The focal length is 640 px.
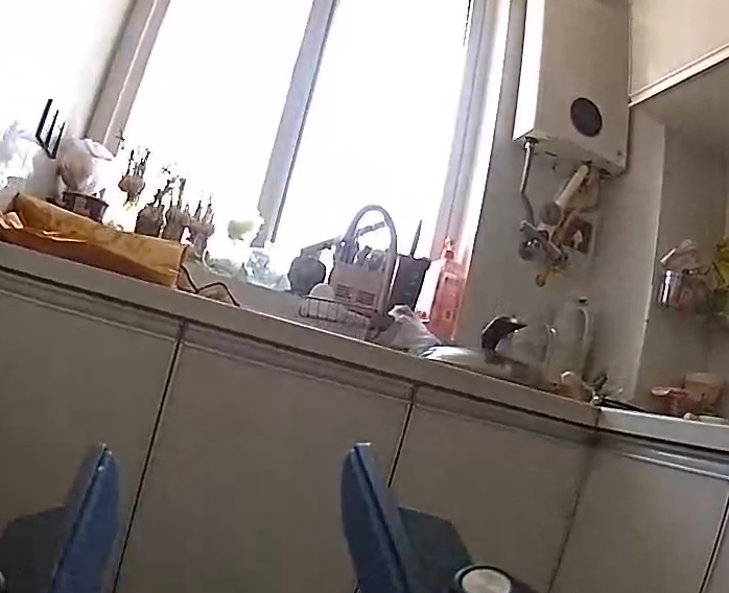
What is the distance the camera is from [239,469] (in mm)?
974

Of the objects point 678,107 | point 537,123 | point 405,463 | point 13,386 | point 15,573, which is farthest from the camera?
point 537,123

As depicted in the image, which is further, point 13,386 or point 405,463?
point 405,463

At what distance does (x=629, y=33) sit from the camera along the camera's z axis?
5.634 feet

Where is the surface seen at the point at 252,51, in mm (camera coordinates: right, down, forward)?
(-302, -706, 1740)

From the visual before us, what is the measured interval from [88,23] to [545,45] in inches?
47.18

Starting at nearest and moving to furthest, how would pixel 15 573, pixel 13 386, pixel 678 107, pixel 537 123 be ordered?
pixel 15 573 < pixel 13 386 < pixel 678 107 < pixel 537 123

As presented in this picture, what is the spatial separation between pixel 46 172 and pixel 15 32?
0.499 meters

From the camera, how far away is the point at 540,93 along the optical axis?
1.648 meters

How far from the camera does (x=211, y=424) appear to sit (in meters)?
0.966

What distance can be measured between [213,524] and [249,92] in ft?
3.985

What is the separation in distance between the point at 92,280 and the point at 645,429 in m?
0.943

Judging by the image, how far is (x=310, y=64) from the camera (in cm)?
177.1

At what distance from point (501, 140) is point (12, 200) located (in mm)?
1274

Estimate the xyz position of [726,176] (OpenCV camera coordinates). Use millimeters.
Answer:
(1065, -336, 1634)

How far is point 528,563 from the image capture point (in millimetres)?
1114

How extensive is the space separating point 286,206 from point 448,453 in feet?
2.937

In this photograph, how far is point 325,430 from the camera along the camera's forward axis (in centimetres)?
101.9

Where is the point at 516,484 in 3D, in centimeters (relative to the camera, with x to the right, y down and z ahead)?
(28.4, 33.4, 111.3)

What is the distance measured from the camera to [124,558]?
91.1 centimetres

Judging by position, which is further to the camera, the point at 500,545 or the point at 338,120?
the point at 338,120

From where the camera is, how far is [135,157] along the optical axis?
1518 millimetres

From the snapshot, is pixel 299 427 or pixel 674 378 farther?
pixel 674 378
